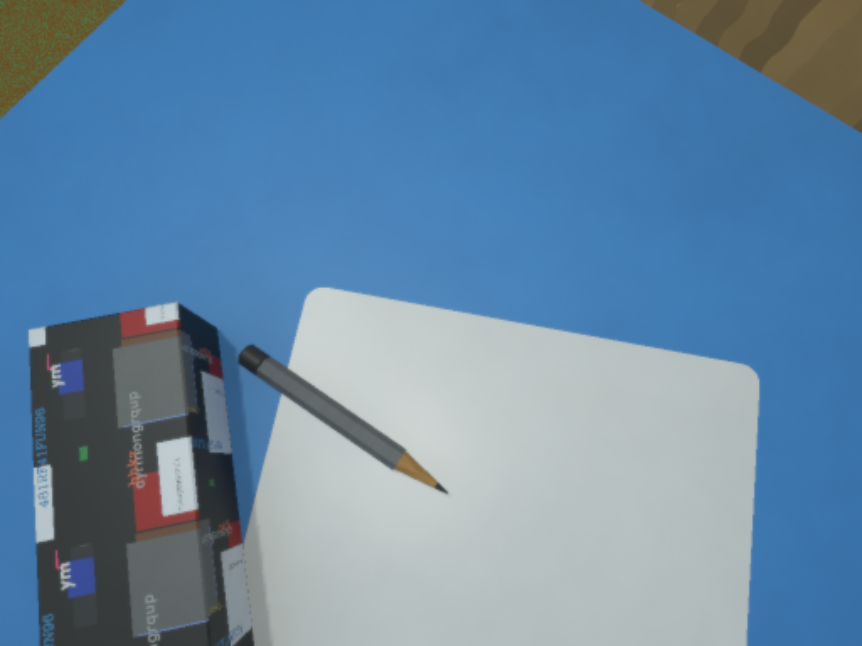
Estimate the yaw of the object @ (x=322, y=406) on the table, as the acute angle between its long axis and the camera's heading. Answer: 58°
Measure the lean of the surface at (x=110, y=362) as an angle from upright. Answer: 90°
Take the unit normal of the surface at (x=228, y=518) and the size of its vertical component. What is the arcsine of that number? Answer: 0°
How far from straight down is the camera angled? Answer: 14°
